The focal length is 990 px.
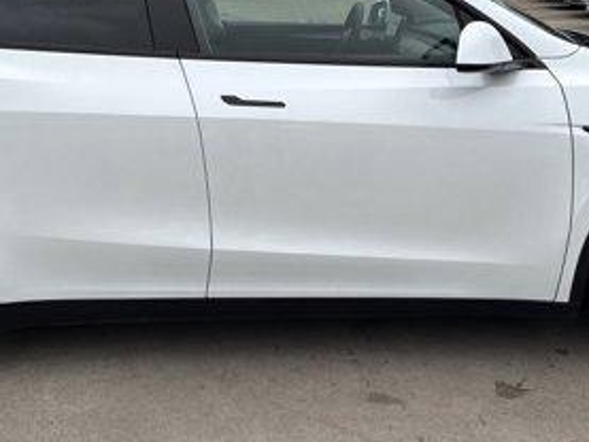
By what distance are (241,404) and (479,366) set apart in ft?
2.83

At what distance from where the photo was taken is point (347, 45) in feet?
10.7

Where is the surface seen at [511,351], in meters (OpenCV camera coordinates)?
(0.78, 0.46, 3.68)

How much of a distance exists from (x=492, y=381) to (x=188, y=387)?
1.02 metres

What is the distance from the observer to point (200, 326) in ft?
12.8

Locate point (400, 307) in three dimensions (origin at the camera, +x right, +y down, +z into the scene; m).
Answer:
(0.35, 0.28, 3.35)

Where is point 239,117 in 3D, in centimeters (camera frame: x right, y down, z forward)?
(-17, -32, 310)

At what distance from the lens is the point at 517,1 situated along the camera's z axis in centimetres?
2510

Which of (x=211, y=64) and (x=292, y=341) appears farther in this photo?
(x=292, y=341)

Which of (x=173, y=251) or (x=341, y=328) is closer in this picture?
(x=173, y=251)

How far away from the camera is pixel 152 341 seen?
12.4 feet

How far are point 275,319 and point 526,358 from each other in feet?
3.07

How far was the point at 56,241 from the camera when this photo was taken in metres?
3.20

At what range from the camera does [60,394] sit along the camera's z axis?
3.36m

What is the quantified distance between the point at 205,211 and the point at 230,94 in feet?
1.27

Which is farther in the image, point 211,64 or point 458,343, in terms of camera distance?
point 458,343

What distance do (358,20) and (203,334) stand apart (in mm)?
1346

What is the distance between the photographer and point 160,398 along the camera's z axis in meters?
3.33

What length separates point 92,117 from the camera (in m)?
3.08

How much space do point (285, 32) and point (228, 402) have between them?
4.02 ft

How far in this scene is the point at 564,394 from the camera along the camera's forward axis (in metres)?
3.36
